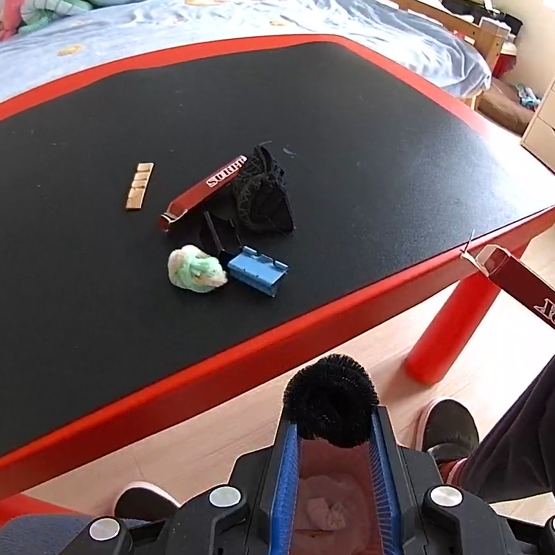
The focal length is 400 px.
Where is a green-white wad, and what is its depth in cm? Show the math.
Location: (196, 270)
Endpoints: (187, 290), (205, 253)
Size in the image = √((205 - 187)² + (290 - 253)²) = 41 px
Actual size ≈ 2.4 cm
Depth = focal length × actual size / size in the image = 400 × 2.4 / 41 = 23.4 cm
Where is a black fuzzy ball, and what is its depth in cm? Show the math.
Location: (330, 401)
Endpoints: (285, 388), (376, 408)
Size in the image = √((376 - 285)² + (408 - 388)²) = 93 px
Actual size ≈ 2.7 cm
Depth = focal length × actual size / size in the image = 400 × 2.7 / 93 = 11.6 cm
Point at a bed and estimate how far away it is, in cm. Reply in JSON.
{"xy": [214, 16], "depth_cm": 77.5}
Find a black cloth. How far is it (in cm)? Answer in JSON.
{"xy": [262, 191], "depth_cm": 24.9}
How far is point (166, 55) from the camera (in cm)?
44.0
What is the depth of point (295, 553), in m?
0.54
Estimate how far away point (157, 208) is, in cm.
26.8
